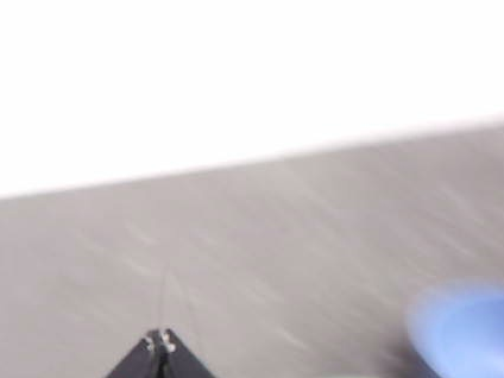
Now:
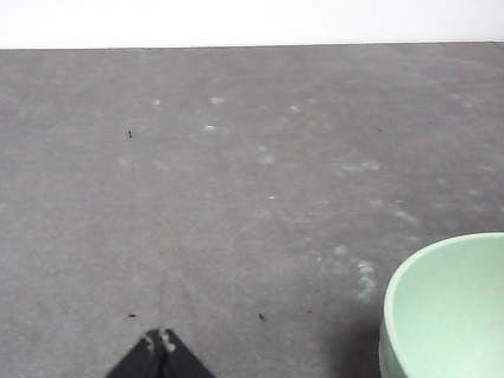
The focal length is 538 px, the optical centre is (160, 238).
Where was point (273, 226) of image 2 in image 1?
hidden
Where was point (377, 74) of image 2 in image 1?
[279, 190]
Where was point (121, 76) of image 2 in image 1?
[67, 219]
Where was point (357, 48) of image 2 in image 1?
[262, 162]
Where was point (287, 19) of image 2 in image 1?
[200, 146]
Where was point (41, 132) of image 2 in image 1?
[3, 292]
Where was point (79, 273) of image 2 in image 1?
out of view
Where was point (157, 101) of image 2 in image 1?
[99, 243]
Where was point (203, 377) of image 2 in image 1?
on the gripper
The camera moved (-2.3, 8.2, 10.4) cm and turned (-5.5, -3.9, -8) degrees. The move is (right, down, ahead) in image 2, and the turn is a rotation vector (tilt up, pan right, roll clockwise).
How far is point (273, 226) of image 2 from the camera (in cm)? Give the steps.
Match in image 1: hidden, so can't triangulate
Depth by eye ≈ 38.8 cm
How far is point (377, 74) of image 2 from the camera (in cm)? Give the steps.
Match in image 1: (279, 190)
Lens distortion: small
Without the rotation = (279, 190) rotated by (5.5, 3.9, 8) degrees = (329, 156)
Disparity in y = 156 - 74 = 82 px
Pixels from centre = 156 - 238 = -82 px
Depth = (focal length × move down - pixels from centre × move ahead) / disparity = (538 × 8.2 - (-82) × 10.4) / 82 = (4411.6 - (-852.8)) / 82 = 5264.4 / 82 = 64.2 cm
